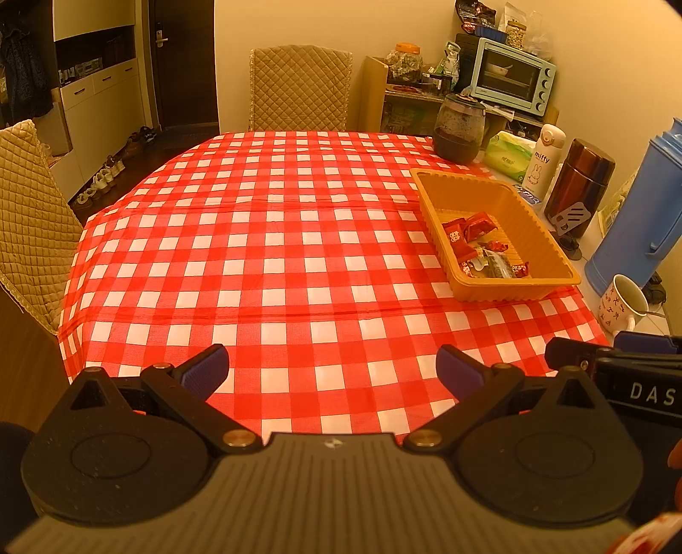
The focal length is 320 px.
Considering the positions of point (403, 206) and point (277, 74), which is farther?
point (277, 74)

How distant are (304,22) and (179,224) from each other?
1.278 m

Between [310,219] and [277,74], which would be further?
[277,74]

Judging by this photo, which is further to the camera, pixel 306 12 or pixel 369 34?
pixel 369 34

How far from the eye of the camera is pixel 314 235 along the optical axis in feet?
1.534

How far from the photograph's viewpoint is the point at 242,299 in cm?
37.1

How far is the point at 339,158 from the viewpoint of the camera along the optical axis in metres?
0.665

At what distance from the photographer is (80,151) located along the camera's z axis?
166.6 centimetres

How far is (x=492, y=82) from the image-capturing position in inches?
43.90

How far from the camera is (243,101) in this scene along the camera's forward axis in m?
1.394

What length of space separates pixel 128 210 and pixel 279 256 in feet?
1.004

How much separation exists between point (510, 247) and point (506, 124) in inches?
41.40

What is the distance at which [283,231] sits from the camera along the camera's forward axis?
0.469m

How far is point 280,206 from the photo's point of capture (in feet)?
1.684

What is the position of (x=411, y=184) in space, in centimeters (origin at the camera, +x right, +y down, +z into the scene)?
(15.8, -17.0, 61.1)

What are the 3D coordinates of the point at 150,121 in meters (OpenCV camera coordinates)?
(-1.866, -1.515, 2.629)

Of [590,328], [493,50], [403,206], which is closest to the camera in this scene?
[590,328]

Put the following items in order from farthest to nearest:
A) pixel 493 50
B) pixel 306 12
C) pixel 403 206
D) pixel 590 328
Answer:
pixel 306 12, pixel 493 50, pixel 403 206, pixel 590 328

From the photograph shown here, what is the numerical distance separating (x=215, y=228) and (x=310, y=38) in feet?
4.140

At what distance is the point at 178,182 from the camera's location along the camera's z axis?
1.860 feet

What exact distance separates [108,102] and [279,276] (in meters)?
2.704

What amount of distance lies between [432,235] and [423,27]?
1.349 metres

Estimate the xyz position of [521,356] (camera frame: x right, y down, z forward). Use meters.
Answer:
(0.234, 0.108, 0.333)
